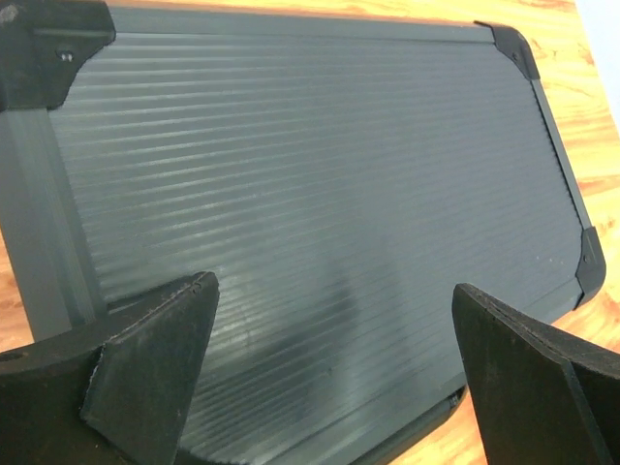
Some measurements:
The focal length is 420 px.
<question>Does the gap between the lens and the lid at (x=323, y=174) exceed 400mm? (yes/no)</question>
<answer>No</answer>
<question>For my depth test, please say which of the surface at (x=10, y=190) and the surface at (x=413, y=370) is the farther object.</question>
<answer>surface at (x=413, y=370)</answer>
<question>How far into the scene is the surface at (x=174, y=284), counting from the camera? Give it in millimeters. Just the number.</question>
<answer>134</answer>
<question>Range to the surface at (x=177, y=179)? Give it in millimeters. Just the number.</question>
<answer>156</answer>
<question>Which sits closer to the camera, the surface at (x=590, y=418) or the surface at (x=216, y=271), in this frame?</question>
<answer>surface at (x=590, y=418)</answer>
